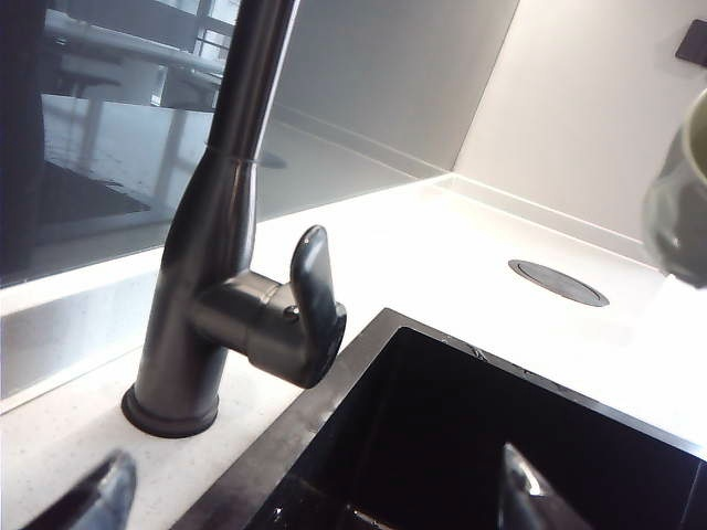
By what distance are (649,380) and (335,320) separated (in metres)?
0.46

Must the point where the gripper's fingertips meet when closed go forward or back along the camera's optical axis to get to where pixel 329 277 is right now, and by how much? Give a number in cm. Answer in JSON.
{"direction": "forward", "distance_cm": 9.4}

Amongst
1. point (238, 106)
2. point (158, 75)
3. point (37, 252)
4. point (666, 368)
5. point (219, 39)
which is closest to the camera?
point (238, 106)

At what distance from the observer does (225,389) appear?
0.30m

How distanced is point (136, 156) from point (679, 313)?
36.54 inches

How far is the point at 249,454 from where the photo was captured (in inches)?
10.04

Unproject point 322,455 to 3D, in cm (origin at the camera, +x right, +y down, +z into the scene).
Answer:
(-2.6, 12.0, 31.8)

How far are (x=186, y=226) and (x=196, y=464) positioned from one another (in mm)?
115

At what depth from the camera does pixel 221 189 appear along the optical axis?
0.23 meters

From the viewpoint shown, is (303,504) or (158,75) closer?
(158,75)

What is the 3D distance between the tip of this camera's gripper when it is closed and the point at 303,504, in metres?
0.25

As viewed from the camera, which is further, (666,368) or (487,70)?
(487,70)

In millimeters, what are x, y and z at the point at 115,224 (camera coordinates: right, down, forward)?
(-144, -24, 293)

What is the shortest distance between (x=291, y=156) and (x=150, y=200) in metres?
0.19

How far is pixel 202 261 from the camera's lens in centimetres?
23.0

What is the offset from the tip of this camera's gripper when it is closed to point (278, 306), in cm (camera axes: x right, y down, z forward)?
(-2.9, -2.0, 13.3)

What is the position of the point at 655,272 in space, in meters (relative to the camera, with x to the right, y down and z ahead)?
(0.712, 0.015, 1.227)

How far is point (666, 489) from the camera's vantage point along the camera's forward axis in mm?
417

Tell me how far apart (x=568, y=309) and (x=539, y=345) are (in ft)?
0.62

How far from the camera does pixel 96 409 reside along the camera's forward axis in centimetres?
25.7

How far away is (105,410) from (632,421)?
0.41 meters

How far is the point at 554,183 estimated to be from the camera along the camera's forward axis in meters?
1.28

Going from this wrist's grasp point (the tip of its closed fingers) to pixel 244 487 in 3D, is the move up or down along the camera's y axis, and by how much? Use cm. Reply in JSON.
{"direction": "down", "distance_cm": 6.5}

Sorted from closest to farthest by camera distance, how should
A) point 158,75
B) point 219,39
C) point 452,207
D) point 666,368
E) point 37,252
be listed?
point 37,252
point 158,75
point 219,39
point 666,368
point 452,207

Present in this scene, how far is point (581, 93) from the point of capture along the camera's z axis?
121.8 centimetres

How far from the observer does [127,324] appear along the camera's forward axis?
0.981ft

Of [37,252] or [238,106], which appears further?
[37,252]
